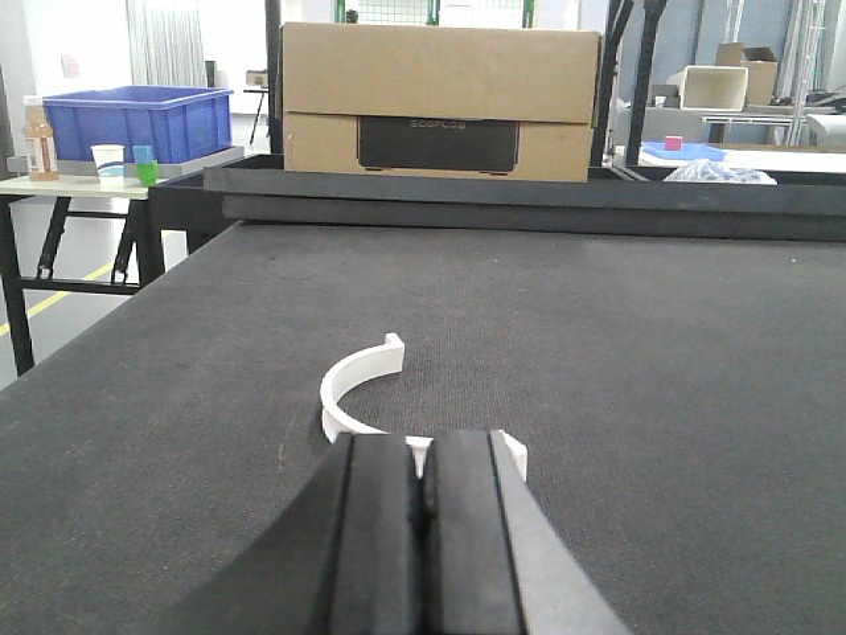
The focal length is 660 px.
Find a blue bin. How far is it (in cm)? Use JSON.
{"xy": [187, 125], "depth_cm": 161.6}
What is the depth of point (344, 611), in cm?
7.0
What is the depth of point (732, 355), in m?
0.584
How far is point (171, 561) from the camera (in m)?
0.329
